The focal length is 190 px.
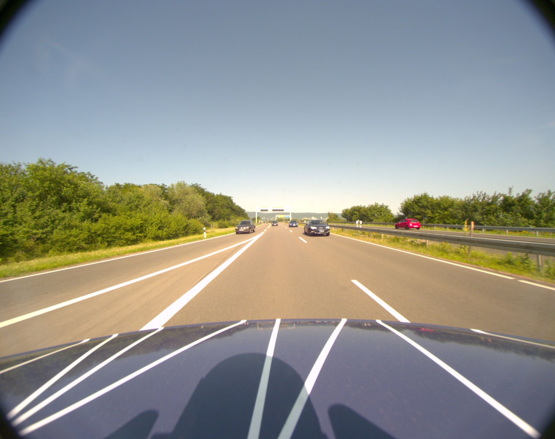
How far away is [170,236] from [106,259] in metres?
12.3

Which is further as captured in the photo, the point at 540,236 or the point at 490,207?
the point at 490,207

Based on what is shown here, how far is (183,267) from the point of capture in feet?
24.0

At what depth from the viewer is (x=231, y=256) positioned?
9.16 meters

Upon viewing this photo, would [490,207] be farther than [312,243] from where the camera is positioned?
Yes

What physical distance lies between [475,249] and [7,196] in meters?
23.3

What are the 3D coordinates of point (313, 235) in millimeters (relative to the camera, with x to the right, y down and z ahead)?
(3447, 1359, 19427)

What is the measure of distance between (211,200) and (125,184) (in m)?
20.7

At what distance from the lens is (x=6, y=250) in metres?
9.99

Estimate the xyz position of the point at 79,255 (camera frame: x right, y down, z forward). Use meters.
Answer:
(-12.48, 2.12, 12.24)

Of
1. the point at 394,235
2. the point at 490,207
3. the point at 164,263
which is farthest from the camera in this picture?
the point at 490,207

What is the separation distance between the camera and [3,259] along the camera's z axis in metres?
9.82

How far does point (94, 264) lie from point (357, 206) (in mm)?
59437

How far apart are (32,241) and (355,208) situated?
62.2 meters

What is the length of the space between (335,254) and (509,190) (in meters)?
27.4

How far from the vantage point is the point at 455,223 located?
88.1 ft

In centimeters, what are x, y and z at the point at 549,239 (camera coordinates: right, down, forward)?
(2092, 137, 1507)

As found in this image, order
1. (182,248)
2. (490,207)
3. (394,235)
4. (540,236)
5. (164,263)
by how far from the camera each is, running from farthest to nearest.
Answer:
(490,207) → (540,236) → (182,248) → (394,235) → (164,263)

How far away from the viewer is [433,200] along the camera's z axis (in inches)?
1235

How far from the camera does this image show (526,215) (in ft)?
69.2

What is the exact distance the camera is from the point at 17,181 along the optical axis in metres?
12.1

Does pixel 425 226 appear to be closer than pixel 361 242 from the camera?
No

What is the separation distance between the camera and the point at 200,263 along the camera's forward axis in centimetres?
776
